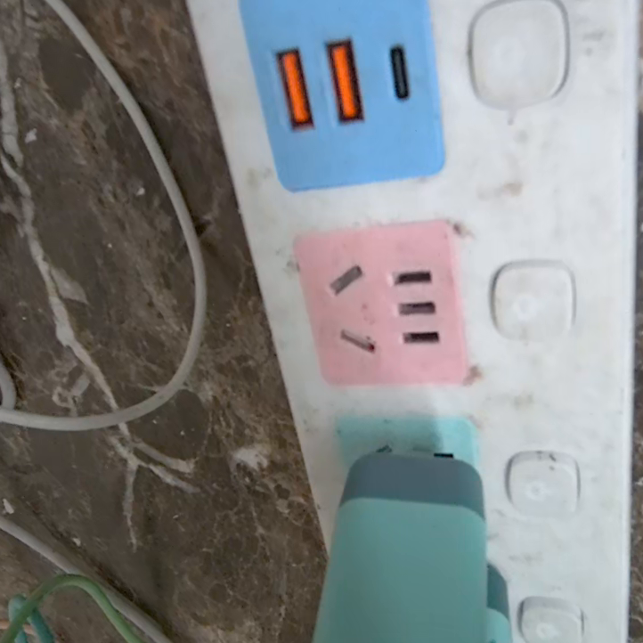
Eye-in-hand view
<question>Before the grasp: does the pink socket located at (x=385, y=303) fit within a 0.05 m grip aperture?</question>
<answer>yes</answer>
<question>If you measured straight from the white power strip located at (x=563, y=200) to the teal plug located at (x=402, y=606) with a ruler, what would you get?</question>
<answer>0.07 m</answer>
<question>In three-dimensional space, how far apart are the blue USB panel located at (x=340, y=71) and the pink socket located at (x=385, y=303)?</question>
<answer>0.04 m</answer>
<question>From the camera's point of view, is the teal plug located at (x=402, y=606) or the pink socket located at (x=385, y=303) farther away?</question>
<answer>the pink socket</answer>
